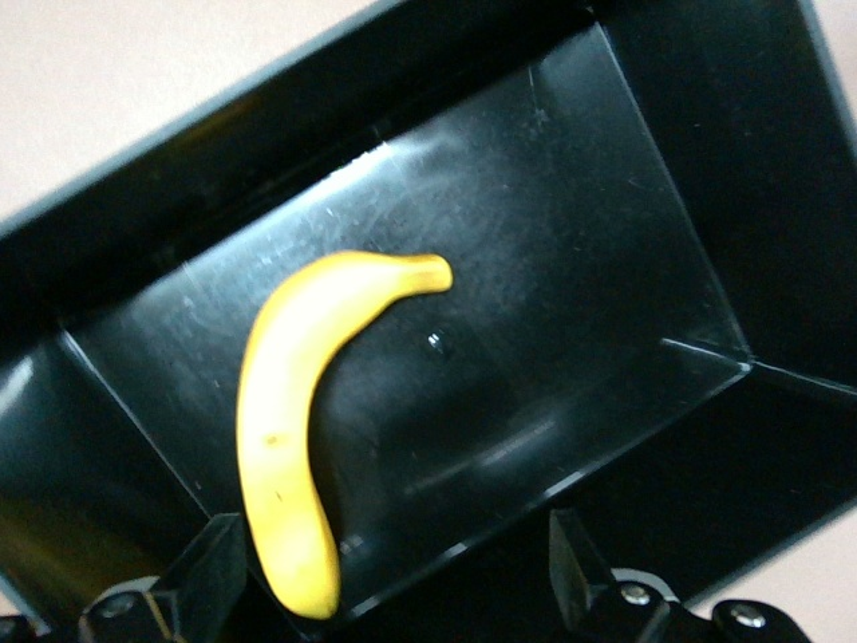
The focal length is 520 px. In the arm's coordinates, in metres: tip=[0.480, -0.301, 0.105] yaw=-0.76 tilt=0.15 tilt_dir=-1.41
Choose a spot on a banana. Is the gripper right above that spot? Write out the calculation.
Banana: pixel (331, 298)
Spot straight below the gripper: (387, 410)
Offset right in the image ≈ -0.023 m
Offset up in the image ≈ 0.064 m
Image right, in the arm's axes = (cos(yaw), sin(yaw)) = (cos(-0.76), sin(-0.76)) = (0.725, -0.689)
Image up, in the arm's axes = (-sin(yaw), cos(yaw)) = (0.689, 0.725)
Move = offset right * image right + offset up * image up = -0.023 * (0.725, -0.689) + 0.064 * (0.689, 0.725) = (0.027, 0.062) m
Target = tip + move = (0.480, -0.301) + (0.027, 0.062) = (0.507, -0.239) m
Distance to move = sqrt(0.027^2 + 0.062^2) = 0.068 m
Lined up (within 0.02 m)? 0.068 >= 0.02, so no
